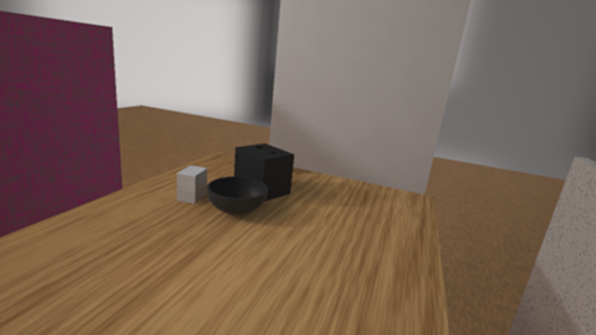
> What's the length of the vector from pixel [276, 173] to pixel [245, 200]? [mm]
105
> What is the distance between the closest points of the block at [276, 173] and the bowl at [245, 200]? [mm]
5
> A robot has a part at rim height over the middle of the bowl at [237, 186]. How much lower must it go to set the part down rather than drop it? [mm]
35
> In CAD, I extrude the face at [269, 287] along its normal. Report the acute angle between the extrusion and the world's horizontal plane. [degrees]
90
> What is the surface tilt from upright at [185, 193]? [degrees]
0
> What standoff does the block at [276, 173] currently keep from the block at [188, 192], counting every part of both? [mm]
58
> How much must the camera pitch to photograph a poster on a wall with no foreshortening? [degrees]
18
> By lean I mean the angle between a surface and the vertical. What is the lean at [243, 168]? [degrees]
0
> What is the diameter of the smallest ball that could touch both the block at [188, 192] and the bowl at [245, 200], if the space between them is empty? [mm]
21
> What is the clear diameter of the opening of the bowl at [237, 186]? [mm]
85
